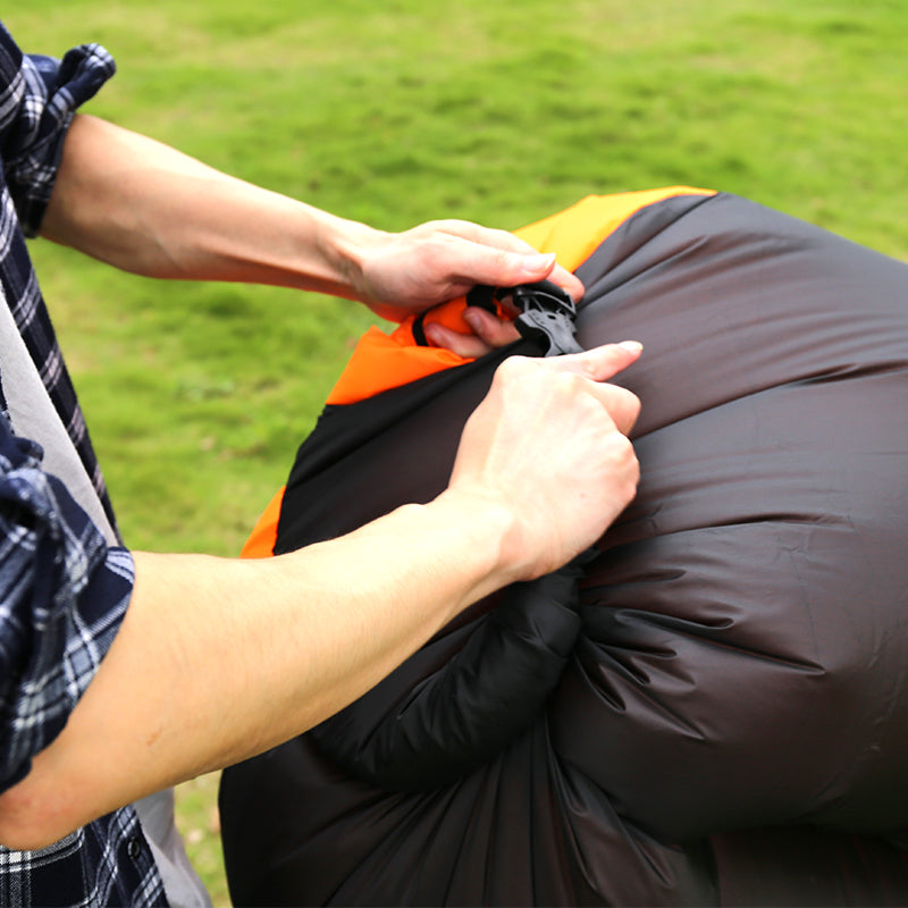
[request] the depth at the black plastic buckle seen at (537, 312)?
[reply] It's 67.7 centimetres away.
